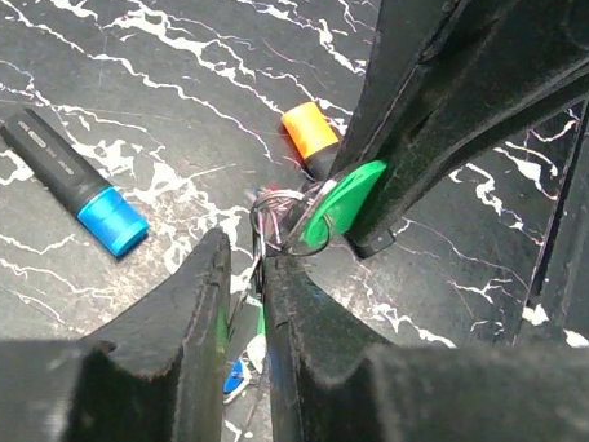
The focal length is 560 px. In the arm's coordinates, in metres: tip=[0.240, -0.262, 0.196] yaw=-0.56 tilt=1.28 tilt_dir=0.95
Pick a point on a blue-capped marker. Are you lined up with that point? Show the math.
Blue-capped marker: at (83, 190)
Going straight down, the gripper lands at: (189, 333)
Gap right in the picture: about -0.065 m
Gap up in the picture: about 0.074 m
Picture right, in the arm's axes = (cos(yaw), sin(yaw)) = (cos(-0.56), sin(-0.56)) = (0.847, -0.531)
Picture up, in the arm's axes = (-sin(yaw), cos(yaw)) = (0.531, 0.847)
Move = gap right * picture right + gap up * picture up = -0.065 * (0.847, -0.531) + 0.074 * (0.531, 0.847) = (-0.016, 0.097) m
New position = tip + move = (0.240, -0.262) + (-0.016, 0.097) = (0.224, -0.165) m
Distance to move = sqrt((-0.016)^2 + 0.097^2) = 0.098 m
Lined up (within 0.02 m)? 0.098 >= 0.02, so no
